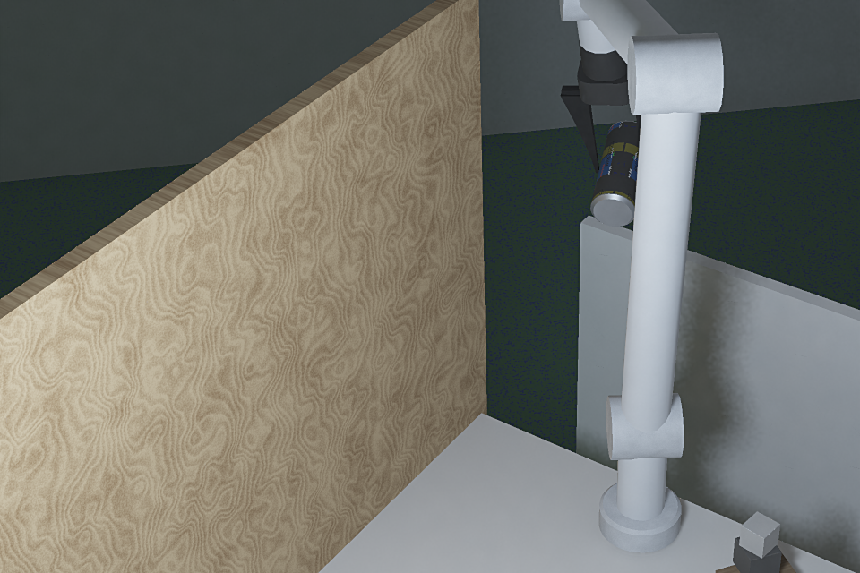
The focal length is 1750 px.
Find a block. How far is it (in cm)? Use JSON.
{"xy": [760, 534], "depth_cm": 187.2}
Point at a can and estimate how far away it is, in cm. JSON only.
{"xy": [617, 176], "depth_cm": 202.8}
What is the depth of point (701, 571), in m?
1.957
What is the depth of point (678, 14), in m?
4.382
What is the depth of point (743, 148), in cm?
442.6
